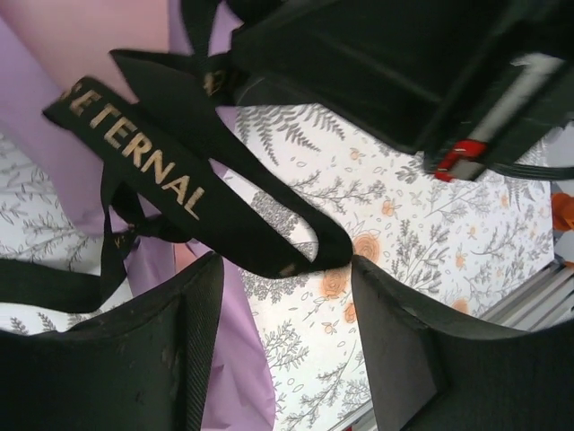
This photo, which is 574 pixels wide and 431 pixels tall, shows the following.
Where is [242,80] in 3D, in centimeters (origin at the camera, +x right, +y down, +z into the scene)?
(-1.8, -5.9, 15.3)

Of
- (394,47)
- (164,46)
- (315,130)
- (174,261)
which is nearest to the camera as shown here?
(394,47)

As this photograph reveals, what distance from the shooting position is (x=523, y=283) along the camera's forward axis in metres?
0.503

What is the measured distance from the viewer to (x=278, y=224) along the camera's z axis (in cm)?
28.5

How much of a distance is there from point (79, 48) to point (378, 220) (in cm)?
27.3

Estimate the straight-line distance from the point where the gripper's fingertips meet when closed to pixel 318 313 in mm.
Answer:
179

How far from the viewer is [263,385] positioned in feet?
0.769

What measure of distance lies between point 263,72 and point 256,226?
2.29 inches

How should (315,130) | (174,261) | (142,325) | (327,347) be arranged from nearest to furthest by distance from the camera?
(142,325)
(174,261)
(315,130)
(327,347)

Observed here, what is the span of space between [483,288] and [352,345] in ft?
0.737

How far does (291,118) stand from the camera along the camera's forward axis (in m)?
0.284

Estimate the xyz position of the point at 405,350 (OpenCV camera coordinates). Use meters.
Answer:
(0.028, 0.030, 0.079)

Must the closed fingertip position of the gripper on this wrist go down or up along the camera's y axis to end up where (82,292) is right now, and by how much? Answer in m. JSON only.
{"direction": "down", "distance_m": 0.028}

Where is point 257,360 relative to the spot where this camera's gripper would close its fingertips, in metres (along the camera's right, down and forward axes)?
(-0.018, 0.076, 0.082)

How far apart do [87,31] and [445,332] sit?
0.612 ft

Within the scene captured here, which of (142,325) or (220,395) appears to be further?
(220,395)

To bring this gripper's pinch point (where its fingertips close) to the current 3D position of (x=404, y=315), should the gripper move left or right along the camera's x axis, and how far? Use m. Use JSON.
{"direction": "right", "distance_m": 0.027}

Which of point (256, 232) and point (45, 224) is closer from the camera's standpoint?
point (256, 232)

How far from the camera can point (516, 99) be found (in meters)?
0.093

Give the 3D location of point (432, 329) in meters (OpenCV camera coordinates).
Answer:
(0.030, 0.023, 0.070)

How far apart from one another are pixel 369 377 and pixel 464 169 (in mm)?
76

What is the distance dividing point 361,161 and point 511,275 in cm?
31.8

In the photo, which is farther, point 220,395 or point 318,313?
point 318,313

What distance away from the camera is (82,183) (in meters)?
0.191

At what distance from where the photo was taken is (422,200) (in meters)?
0.375

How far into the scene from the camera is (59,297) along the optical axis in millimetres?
208

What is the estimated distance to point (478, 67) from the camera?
0.098m
